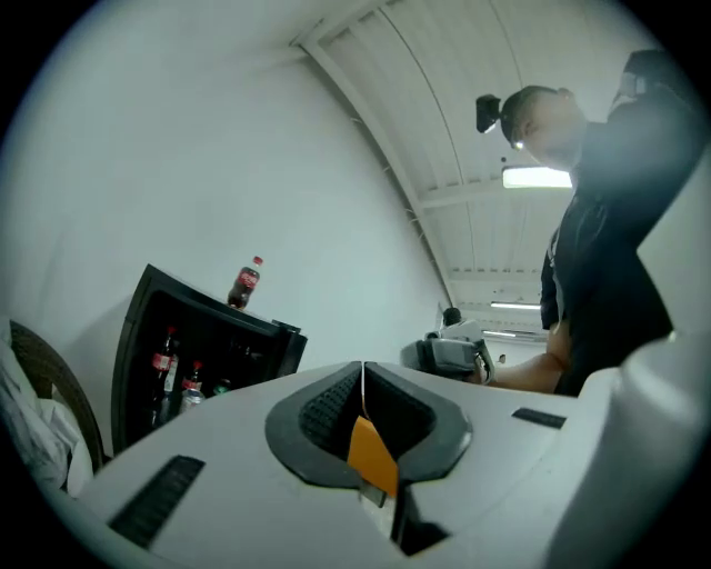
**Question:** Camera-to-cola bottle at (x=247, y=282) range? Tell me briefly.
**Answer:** I'd say 0.43 metres.

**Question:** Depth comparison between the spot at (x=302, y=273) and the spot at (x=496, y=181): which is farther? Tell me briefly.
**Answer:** The spot at (x=496, y=181) is the farther one.

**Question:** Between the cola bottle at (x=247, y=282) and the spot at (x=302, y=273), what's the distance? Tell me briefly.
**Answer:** Just about 0.48 metres.

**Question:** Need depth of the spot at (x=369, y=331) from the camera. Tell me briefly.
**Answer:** The depth is 1.39 metres.

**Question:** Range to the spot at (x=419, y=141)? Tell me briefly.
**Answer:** Approximately 1.37 metres.

